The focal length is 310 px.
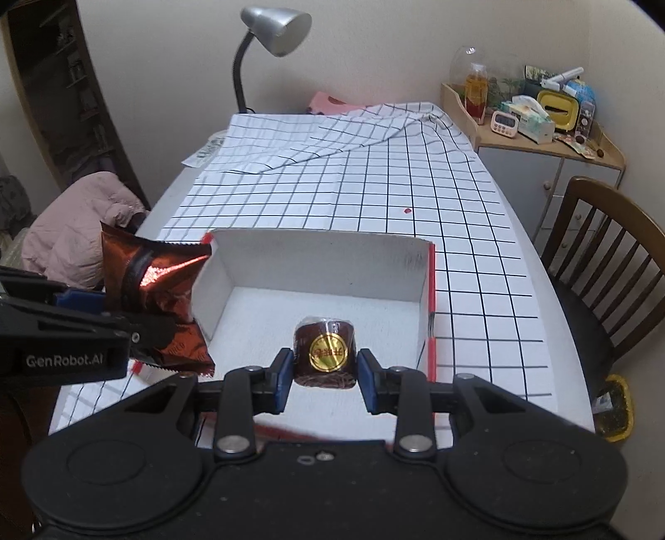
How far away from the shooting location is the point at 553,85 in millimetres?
636

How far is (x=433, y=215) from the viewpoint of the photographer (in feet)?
1.705

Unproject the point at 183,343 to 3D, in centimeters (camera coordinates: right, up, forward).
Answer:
(-9.0, -3.8, 17.6)

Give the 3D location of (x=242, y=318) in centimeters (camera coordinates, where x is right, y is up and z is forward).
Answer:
(-11.6, -5.0, 41.5)

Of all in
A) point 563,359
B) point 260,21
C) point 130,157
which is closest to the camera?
point 563,359

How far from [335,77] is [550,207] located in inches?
31.69

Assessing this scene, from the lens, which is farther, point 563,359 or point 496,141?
point 496,141

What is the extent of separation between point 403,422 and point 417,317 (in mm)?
338

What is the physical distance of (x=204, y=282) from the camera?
1.208ft

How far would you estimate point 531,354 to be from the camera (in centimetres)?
32.8

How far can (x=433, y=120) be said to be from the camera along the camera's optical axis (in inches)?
28.34

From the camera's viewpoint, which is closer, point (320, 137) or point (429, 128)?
point (429, 128)

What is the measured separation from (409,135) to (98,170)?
10.754ft

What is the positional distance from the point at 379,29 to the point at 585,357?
1124mm

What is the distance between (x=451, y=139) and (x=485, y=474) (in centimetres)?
81.3

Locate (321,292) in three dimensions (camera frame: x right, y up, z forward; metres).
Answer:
(-0.007, -0.014, 0.426)

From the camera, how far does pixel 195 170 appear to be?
29.46 inches

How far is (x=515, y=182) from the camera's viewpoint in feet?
2.379

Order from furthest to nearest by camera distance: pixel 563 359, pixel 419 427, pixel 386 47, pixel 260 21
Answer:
pixel 386 47
pixel 260 21
pixel 563 359
pixel 419 427

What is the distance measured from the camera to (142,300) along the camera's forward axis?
0.153 meters

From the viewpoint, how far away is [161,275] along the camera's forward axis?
6.16 inches

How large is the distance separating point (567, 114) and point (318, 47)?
84.1cm
